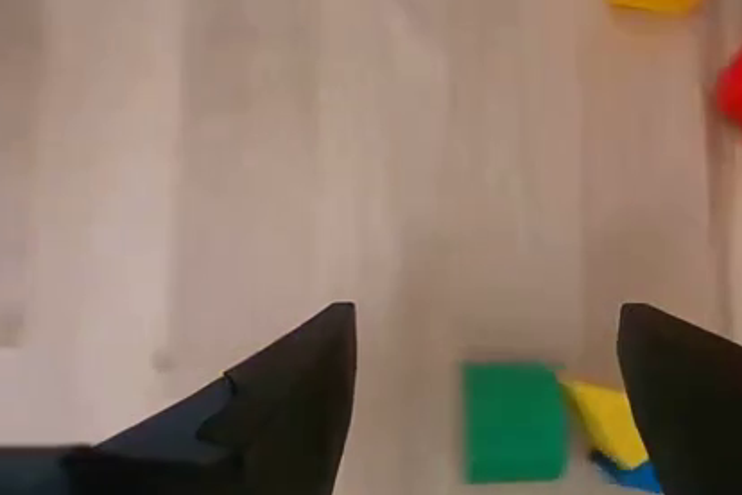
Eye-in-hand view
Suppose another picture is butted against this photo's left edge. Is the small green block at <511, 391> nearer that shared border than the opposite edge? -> No.
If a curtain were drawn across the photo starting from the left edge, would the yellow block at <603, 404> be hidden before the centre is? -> No.
